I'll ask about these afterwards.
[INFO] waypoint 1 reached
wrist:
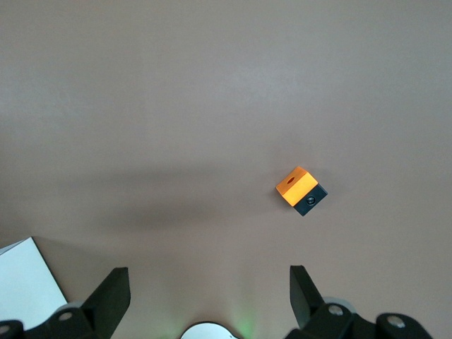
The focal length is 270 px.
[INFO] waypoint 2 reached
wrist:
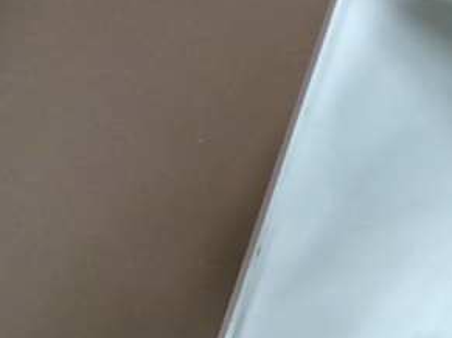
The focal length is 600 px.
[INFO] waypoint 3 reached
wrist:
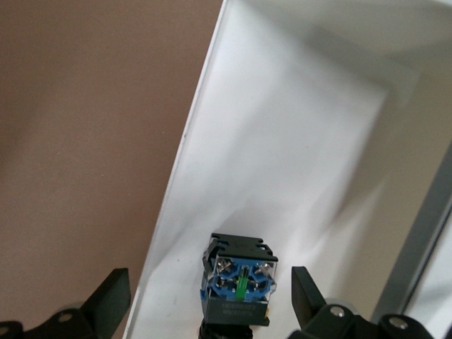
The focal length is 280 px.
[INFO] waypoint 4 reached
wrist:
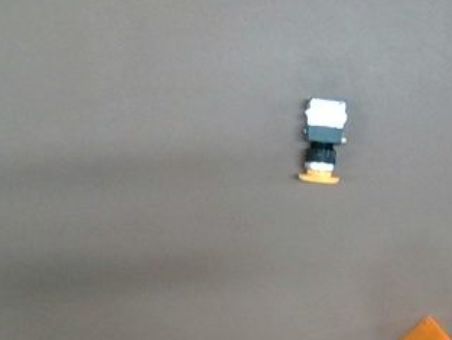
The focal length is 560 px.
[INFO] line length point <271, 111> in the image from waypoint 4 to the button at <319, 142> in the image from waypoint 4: 57 millimetres
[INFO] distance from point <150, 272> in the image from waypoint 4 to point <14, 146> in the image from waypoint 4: 179 millimetres
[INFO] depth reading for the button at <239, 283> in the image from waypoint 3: 141 millimetres
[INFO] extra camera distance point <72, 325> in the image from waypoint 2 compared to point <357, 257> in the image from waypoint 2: 244 millimetres
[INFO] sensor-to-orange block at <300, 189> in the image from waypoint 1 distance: 560 millimetres
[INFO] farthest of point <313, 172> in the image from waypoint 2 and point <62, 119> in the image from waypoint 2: point <62, 119> in the image from waypoint 2
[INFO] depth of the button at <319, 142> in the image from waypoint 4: 523 millimetres
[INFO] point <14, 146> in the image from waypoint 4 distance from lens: 560 millimetres
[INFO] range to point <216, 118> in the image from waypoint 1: 603 millimetres
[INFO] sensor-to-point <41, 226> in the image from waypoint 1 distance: 641 millimetres
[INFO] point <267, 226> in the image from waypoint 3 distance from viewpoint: 167 millimetres
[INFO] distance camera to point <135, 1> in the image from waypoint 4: 538 millimetres
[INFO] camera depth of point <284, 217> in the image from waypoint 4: 554 millimetres
